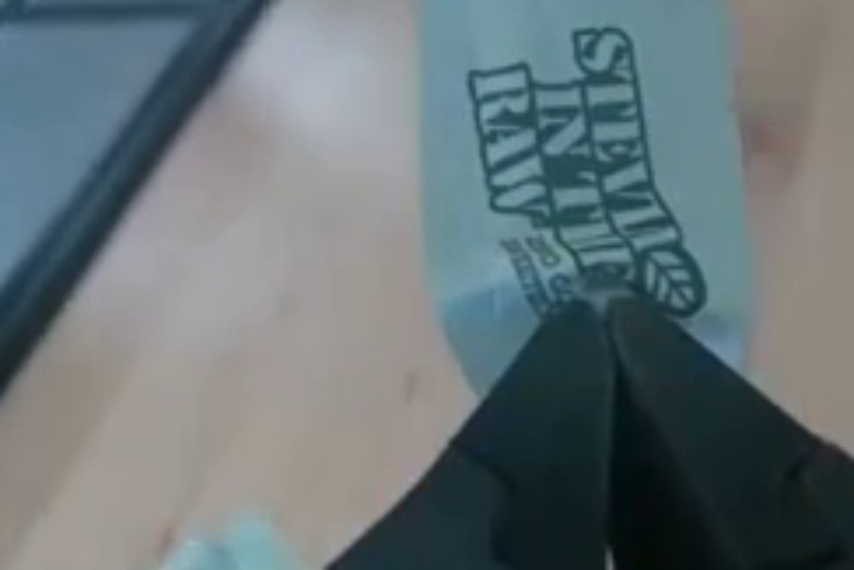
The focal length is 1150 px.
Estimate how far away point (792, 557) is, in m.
0.062
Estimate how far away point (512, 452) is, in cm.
7.3
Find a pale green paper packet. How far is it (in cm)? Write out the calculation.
Location: (579, 113)
Endpoints: (423, 153), (737, 124)
Span in pixels = sqrt((737 - 423)**2 + (153 - 124)**2) = 315 px
Actual span ~ 3.4 cm
Distance from the camera = focal length * actual span / span in pixels = 1150 * 3.4 / 315 = 12.4 cm
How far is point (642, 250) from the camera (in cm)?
11.6
